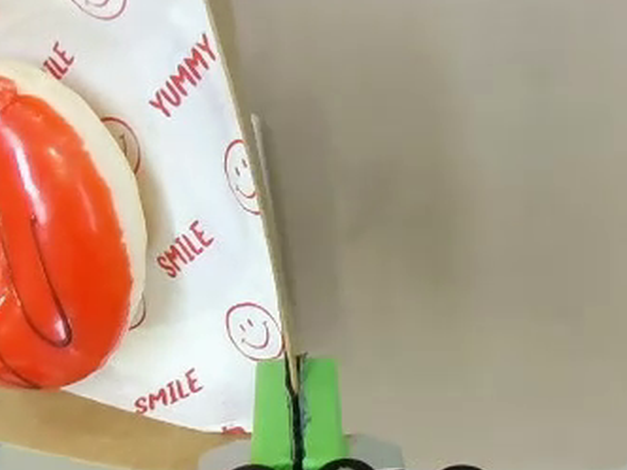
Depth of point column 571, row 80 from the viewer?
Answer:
369 millimeters
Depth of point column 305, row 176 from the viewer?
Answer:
430 millimeters
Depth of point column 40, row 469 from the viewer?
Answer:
1855 millimeters
